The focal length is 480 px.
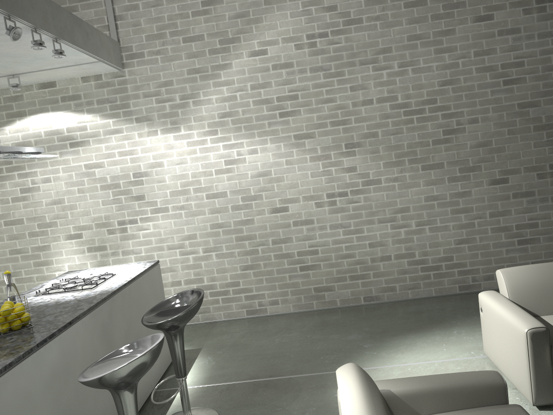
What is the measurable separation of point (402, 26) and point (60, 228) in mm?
4480

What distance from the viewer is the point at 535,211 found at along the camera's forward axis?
17.3 ft

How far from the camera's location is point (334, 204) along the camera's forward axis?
17.7ft

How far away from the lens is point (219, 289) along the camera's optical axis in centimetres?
556

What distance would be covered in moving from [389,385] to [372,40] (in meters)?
3.89

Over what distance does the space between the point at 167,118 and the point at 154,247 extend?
1495 mm

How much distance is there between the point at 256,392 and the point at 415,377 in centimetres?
162

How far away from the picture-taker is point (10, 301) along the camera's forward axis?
2857 millimetres

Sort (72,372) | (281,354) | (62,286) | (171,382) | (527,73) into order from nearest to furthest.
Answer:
1. (72,372)
2. (62,286)
3. (171,382)
4. (281,354)
5. (527,73)

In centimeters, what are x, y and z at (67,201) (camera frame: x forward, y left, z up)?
(557, 243, 7)

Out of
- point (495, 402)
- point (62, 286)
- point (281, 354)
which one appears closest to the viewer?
point (495, 402)

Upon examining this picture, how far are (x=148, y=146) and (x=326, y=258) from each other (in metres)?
2.39

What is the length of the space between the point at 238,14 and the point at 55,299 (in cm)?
351

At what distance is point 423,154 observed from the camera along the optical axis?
5273 millimetres

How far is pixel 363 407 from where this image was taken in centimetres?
193

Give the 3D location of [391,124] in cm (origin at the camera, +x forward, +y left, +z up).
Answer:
(526, -126, 92)

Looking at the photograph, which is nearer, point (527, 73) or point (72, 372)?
point (72, 372)

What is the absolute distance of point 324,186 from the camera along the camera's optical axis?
5370mm

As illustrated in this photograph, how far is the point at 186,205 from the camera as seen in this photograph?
216 inches

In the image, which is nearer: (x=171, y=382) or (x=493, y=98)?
(x=171, y=382)

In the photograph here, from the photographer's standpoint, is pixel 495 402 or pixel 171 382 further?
pixel 171 382

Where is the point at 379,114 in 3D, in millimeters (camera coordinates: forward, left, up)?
(5257, -1129, 1023)

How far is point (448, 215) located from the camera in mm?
5322
